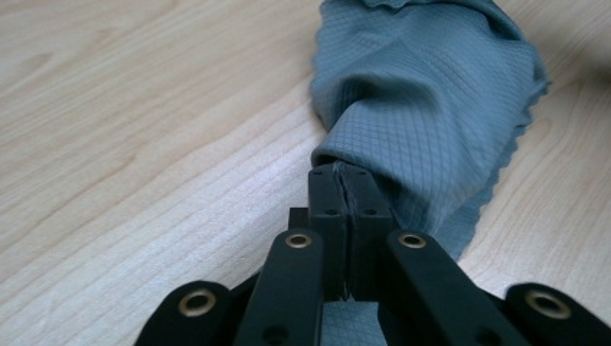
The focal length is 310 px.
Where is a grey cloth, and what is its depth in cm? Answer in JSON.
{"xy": [430, 82], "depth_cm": 11.6}
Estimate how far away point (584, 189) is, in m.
0.158
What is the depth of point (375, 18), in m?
0.172
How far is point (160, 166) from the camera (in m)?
0.148
